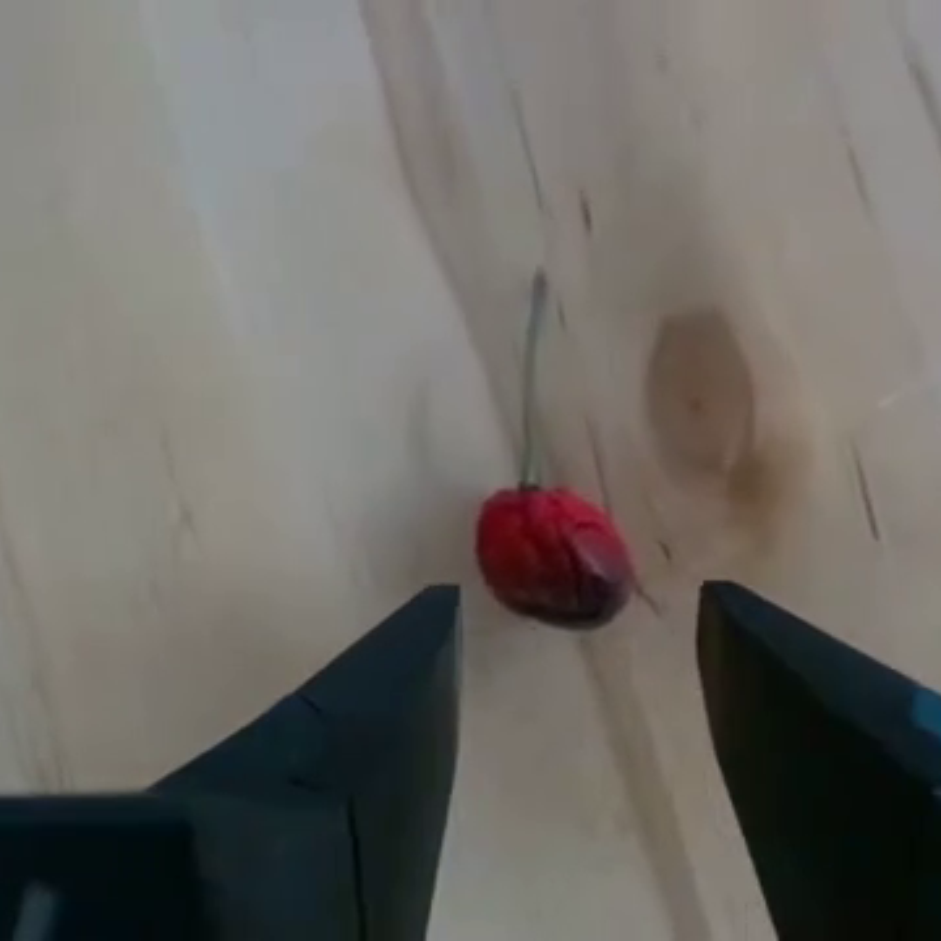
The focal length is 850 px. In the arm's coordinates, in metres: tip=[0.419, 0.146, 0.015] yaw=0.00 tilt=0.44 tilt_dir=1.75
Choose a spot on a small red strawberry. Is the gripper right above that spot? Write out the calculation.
Small red strawberry: pixel (555, 563)
Spot straight below the gripper: (587, 615)
Gap right in the picture ≈ -0.004 m
Gap up in the picture ≈ 0.008 m
Picture right, in the arm's axes = (cos(yaw), sin(yaw)) = (cos(0.00), sin(0.00)) = (1.000, 0.000)
Picture up, in the arm's axes = (-sin(yaw), cos(yaw)) = (0.000, 1.000)
Move = gap right × picture right + gap up × picture up = -0.004 × (1.000, 0.000) + 0.008 × (0.000, 1.000) = (-0.004, 0.008) m
Goal = tip + move = (0.419, 0.146) + (-0.004, 0.008) = (0.415, 0.154) m
Length of the move = √((-0.004)² + 0.008²) = 0.009 m
Lined up (within 0.02 m)? 0.009 < 0.02, so yes
